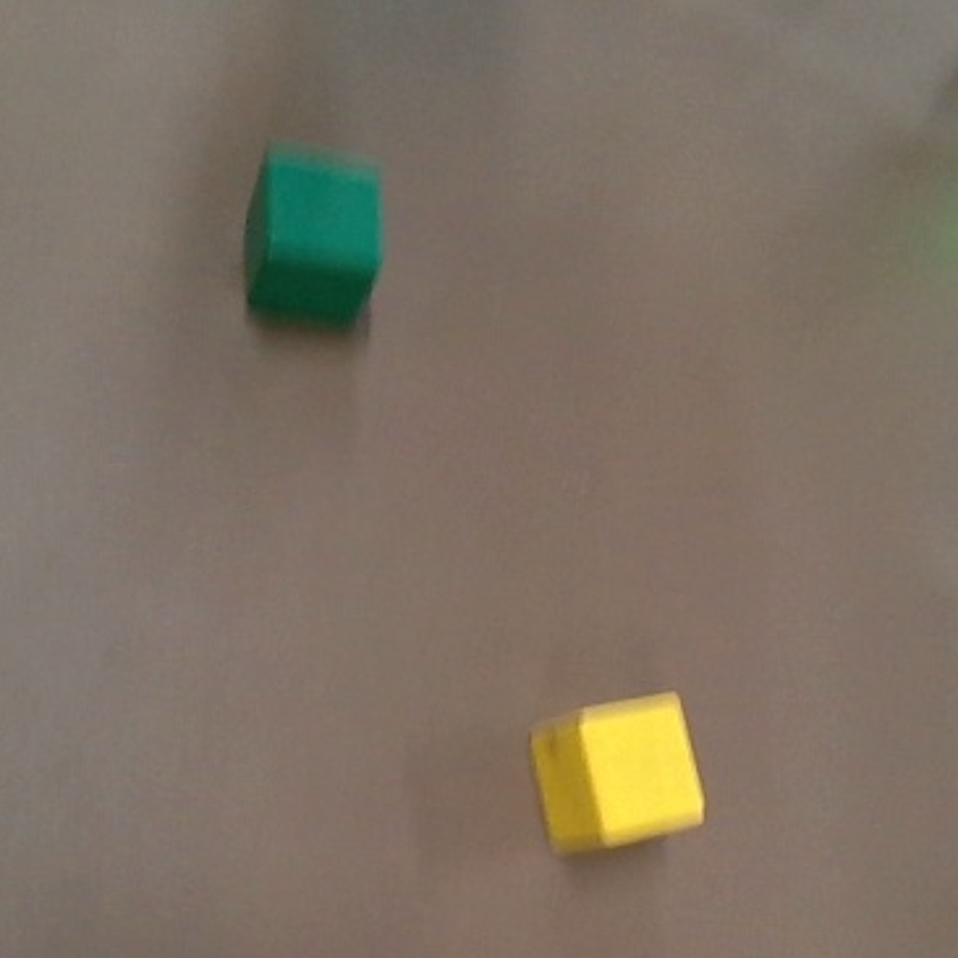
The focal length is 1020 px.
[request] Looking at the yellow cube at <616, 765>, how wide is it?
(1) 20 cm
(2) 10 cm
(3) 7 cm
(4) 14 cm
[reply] 3
